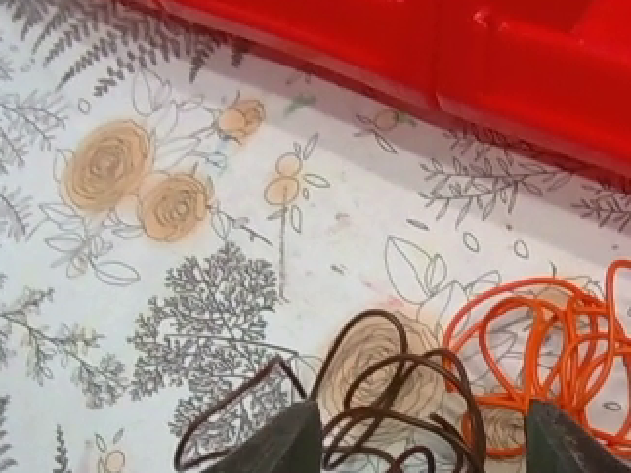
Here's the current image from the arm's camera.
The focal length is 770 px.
> Tell me if the spot at [215, 176] is beyond 7 in from the camera.
Yes.
> What's the camera depth reading for the spot at [106, 106] in inches? No need to be exact.
13 in.
> Which sits in front relative to the camera, the spot at [167, 165] or the spot at [499, 309]?
The spot at [499, 309].
